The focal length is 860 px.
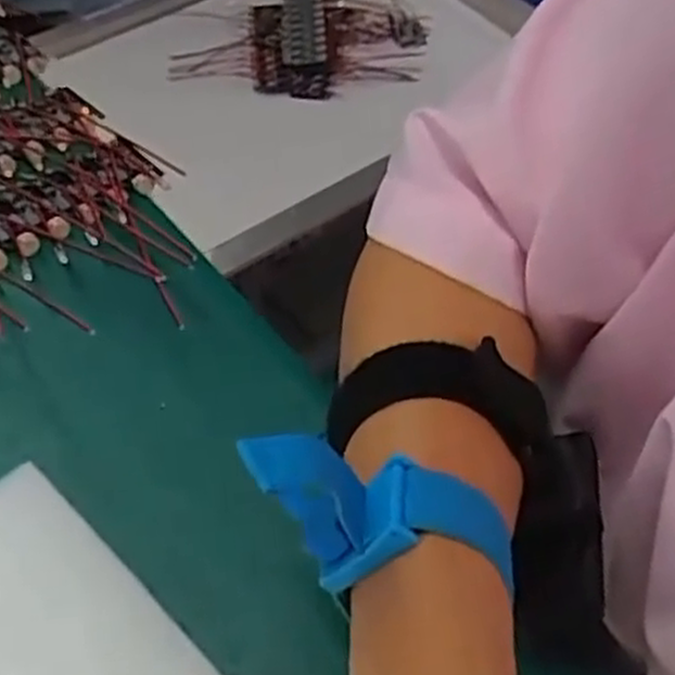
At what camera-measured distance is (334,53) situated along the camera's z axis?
2.949 ft

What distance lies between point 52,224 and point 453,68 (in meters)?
0.64

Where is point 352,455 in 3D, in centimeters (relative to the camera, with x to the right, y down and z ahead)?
(0.4, 3.3, 24.3)

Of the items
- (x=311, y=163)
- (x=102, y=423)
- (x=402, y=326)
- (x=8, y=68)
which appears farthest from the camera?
(x=311, y=163)

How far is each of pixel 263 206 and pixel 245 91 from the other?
12.2 centimetres

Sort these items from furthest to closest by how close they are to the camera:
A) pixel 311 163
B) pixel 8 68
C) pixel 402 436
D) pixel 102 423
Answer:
pixel 311 163 → pixel 8 68 → pixel 102 423 → pixel 402 436

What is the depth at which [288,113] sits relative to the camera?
0.87 m

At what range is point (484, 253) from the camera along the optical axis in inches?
10.32

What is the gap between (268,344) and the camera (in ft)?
1.16

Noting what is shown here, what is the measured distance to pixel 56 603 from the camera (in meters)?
0.27

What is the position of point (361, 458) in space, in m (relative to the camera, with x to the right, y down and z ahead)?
(0.007, 0.034, 0.243)

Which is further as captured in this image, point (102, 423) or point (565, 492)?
point (102, 423)

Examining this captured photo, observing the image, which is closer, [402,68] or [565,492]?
[565,492]

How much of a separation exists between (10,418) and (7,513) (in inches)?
1.88

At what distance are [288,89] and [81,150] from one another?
50.4 centimetres

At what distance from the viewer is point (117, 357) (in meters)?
0.35

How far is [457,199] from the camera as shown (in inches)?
10.47

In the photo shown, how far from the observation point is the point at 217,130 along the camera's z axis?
0.85 meters

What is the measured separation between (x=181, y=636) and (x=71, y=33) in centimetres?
83.2

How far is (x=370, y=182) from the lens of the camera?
0.77 metres

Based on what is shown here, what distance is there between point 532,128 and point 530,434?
0.09m

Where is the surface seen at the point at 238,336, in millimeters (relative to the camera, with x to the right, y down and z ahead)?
(-41, -1, 353)

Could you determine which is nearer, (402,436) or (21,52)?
(402,436)
